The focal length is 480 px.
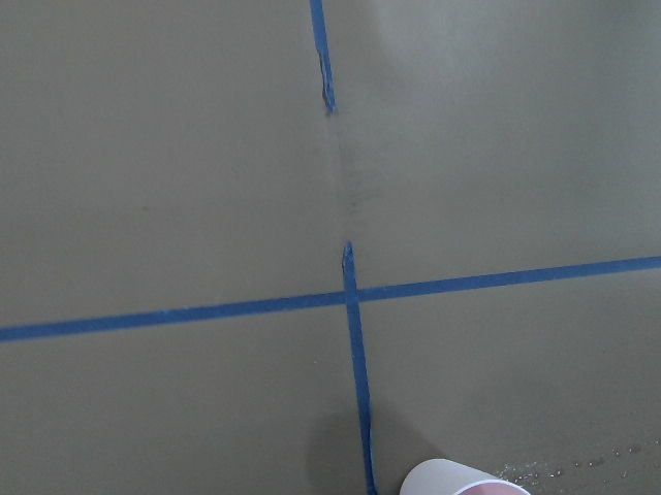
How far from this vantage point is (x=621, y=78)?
0.431 metres

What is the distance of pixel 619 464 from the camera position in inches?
14.85

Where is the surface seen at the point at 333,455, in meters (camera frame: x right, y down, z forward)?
(0.002, 0.148, 0.343)

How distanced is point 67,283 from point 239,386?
0.455 ft

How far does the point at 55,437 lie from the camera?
1.038 feet

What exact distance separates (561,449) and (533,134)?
25.6 cm

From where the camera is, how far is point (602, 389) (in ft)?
1.261

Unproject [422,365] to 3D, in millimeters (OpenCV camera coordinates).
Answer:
(70, 88, 363)

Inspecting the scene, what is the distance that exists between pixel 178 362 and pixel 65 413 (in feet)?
0.257

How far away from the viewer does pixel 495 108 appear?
1.331ft

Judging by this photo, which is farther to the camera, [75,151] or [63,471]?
[75,151]

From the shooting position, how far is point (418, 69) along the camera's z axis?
1.310 feet

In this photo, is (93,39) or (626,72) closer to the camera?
(93,39)

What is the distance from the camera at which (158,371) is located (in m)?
0.333

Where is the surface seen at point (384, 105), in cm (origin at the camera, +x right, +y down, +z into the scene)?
(4.4, -11.7, 39.0)

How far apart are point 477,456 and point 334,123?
0.279 meters

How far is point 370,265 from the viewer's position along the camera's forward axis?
368 millimetres

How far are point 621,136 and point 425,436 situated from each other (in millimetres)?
311

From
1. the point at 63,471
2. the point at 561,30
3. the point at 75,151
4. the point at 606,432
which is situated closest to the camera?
the point at 63,471

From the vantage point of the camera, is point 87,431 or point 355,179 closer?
point 87,431

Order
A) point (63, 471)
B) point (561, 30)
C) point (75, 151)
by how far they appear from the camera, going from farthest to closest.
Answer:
point (561, 30) > point (75, 151) > point (63, 471)

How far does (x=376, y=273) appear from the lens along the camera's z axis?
0.368m

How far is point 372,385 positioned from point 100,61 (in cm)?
31.5
